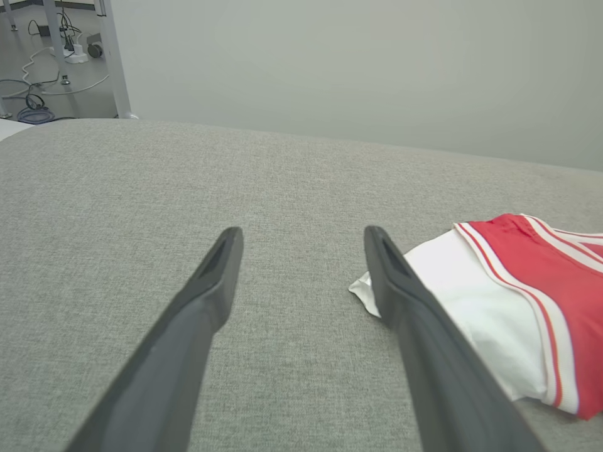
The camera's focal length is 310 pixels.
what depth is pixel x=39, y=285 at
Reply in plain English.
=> About 0.187 meters.
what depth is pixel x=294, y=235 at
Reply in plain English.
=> About 0.248 meters.
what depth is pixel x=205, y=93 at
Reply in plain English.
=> About 0.593 meters.
